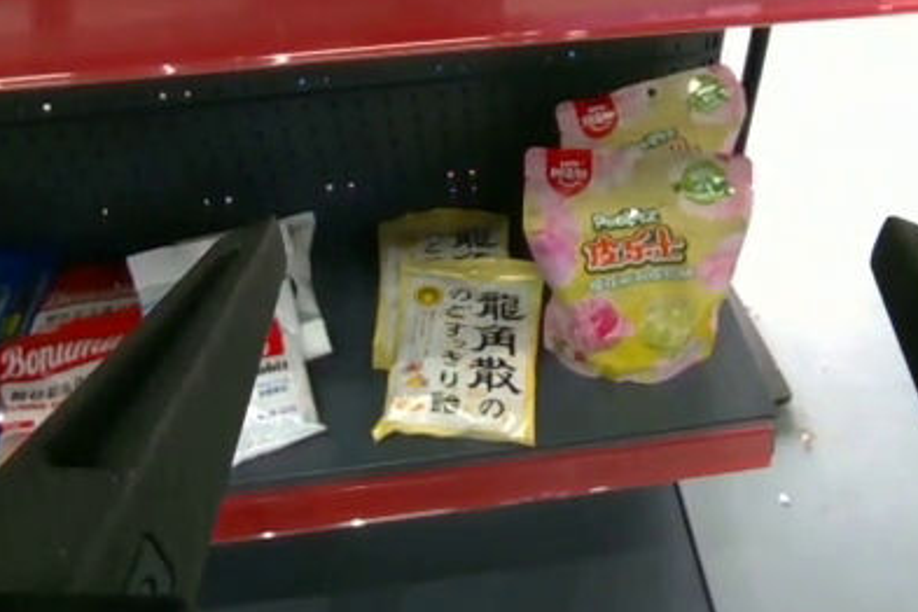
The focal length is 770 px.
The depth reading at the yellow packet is 27.2 in.
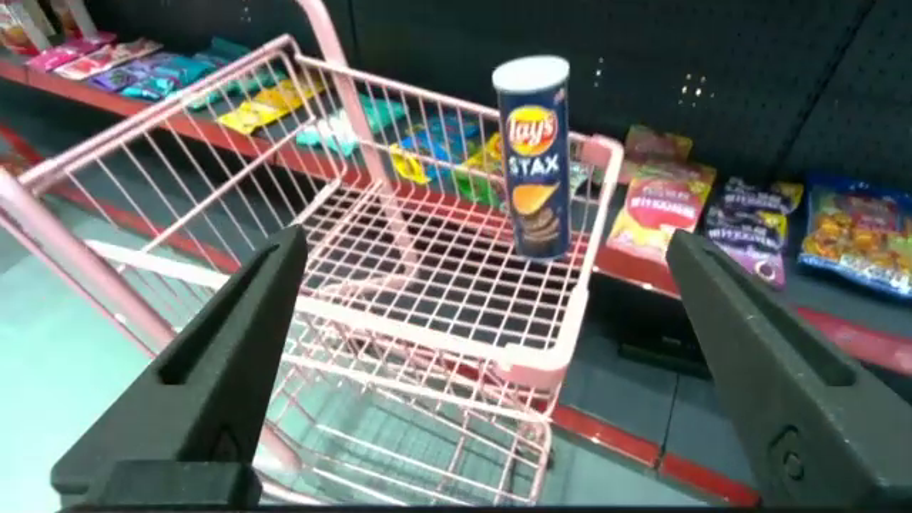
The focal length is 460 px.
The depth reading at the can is 17.6 in.
